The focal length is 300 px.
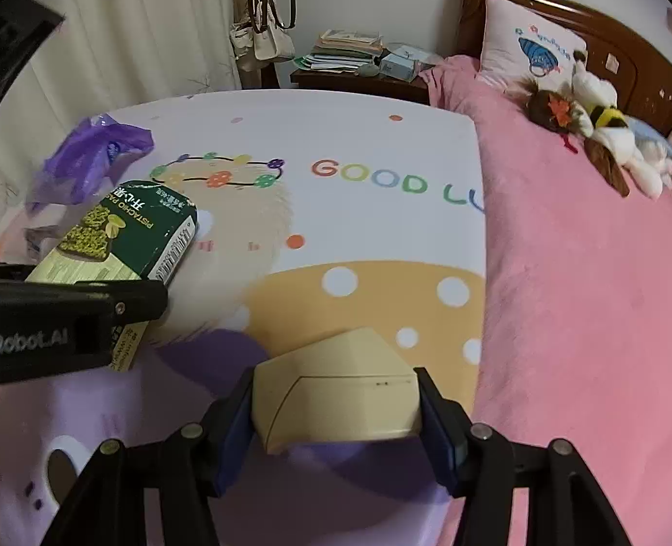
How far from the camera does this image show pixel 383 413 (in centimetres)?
8.9

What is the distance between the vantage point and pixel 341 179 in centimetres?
19.8

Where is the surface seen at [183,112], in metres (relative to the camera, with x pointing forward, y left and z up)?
(0.294, 0.186, 0.202)

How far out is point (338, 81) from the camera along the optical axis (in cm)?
78.8

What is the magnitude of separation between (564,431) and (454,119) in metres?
0.345

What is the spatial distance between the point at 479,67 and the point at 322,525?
1078mm

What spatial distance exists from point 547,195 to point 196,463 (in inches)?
21.70

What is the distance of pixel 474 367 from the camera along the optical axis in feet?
0.411

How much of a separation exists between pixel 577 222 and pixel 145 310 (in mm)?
560

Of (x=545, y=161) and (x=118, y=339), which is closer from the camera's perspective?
(x=118, y=339)

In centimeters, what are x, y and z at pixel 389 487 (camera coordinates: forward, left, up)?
(9.8, -2.2, -8.7)

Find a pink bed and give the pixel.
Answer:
[601, 325]

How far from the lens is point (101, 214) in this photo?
109 mm

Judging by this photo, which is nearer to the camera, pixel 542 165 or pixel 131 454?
pixel 131 454

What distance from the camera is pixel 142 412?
0.114 m

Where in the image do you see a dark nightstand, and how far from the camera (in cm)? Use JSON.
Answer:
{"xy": [359, 78], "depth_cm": 76.7}

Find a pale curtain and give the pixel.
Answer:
[141, 35]

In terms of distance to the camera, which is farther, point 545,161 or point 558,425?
point 545,161

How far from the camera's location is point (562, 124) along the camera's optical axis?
1.730 ft

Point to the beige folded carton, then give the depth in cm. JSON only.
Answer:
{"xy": [335, 393], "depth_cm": 9.4}

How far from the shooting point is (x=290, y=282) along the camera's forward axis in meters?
0.154
